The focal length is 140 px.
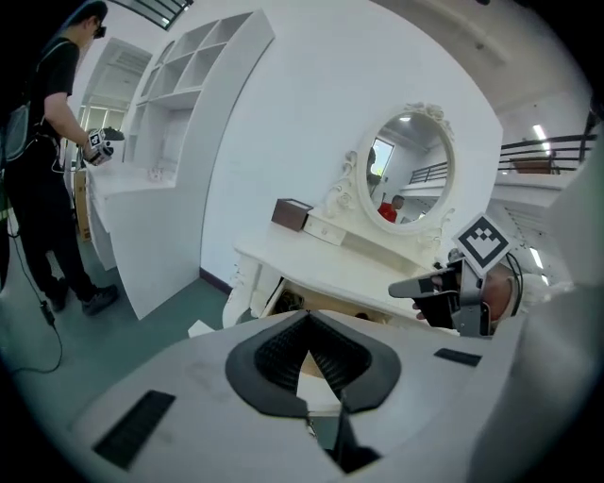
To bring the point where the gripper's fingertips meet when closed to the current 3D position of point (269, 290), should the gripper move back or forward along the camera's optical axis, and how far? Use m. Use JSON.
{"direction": "forward", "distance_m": 0.304}

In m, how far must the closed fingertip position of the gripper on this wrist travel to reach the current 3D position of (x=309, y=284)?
0.213

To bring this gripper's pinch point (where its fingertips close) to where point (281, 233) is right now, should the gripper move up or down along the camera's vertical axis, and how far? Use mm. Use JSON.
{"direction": "up", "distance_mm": 83}

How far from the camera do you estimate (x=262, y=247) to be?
1.193ft

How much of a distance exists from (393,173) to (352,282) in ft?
1.890

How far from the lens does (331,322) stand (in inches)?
3.42

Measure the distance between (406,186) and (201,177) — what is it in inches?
44.12

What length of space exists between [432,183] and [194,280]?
68.04 inches

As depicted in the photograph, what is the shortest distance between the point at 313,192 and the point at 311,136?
286 millimetres

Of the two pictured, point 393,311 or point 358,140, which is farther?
point 358,140

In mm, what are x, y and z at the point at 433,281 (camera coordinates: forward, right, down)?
(148, 172, 53)

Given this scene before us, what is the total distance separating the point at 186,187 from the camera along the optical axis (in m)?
0.623

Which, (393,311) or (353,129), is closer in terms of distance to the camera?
(393,311)

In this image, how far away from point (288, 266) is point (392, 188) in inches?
24.69

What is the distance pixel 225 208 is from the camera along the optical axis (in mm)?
810

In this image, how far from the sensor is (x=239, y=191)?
75.9cm

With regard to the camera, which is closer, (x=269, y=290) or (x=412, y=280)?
(x=412, y=280)

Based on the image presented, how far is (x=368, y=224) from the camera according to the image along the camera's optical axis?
649 millimetres

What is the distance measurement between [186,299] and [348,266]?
1109mm

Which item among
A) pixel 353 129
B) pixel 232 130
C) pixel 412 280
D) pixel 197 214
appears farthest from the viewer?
pixel 197 214

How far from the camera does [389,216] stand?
0.644 metres

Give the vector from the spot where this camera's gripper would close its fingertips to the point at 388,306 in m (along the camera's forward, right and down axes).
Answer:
(0.209, 0.207, 0.113)

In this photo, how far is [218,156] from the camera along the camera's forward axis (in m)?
0.716

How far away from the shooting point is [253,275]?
0.383 m

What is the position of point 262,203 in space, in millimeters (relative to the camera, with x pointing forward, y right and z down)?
(755, -231, -213)

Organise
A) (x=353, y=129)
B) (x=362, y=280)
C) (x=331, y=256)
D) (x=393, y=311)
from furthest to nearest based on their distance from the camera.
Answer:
(x=353, y=129), (x=331, y=256), (x=362, y=280), (x=393, y=311)

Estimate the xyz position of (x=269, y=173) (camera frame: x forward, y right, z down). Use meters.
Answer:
(0.699, -0.186, -0.363)
